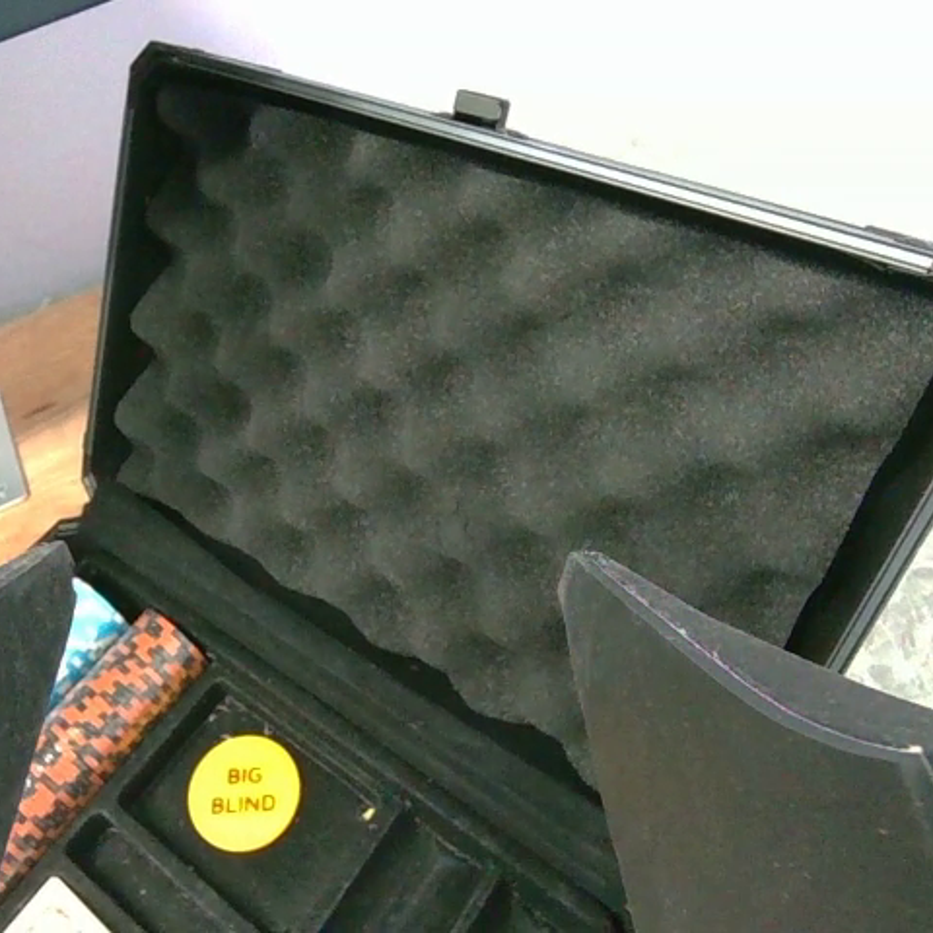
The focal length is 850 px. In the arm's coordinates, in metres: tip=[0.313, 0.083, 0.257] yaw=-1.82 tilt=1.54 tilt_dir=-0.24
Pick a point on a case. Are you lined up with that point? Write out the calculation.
Case: pixel (448, 830)
Where the gripper would land, going straight down: (440, 879)
Offset right in the picture ≈ 0.006 m
Offset up in the picture ≈ 0.015 m
Picture right, in the arm's axes = (cos(yaw), sin(yaw)) = (cos(-1.82), sin(-1.82)) = (-0.247, -0.969)
Picture up, in the arm's axes = (-sin(yaw), cos(yaw)) = (0.969, -0.247)
Move = offset right × picture right + offset up × picture up = 0.006 × (-0.247, -0.969) + 0.015 × (0.969, -0.247) = (0.013, -0.010) m
Target = tip + move = (0.313, 0.083) + (0.013, -0.010) = (0.326, 0.073) m
Length of the move = √(0.013² + (-0.010)²) = 0.016 m
Lined up (within 0.02 m)? 0.016 < 0.02, so yes
